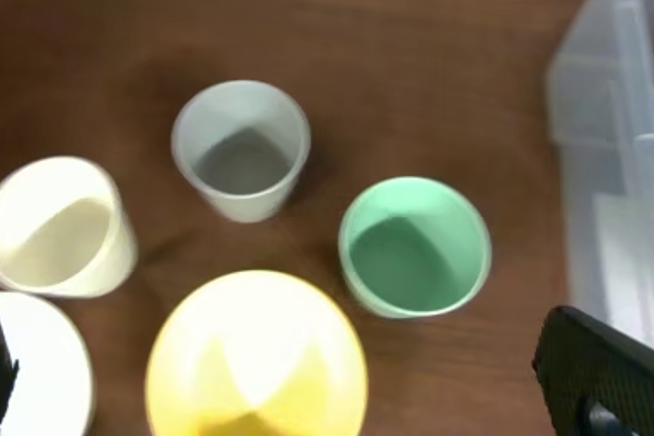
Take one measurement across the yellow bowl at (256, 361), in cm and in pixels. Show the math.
Real size ≈ 12.1 cm
Edge pixels: (151, 359), (364, 359)
Apparent size = 364 − 151 = 213 px
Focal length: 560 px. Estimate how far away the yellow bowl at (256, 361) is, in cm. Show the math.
Distance from the camera = focal length × real size / apparent size = 560 × 12.1 / 213 = 31.8 cm
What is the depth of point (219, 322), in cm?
34.9
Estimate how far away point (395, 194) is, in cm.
32.8
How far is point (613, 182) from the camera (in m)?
0.368
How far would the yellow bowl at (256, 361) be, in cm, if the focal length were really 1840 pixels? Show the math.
Distance from the camera = focal length × real size / apparent size = 1840 × 12.1 / 213 = 104.5 cm
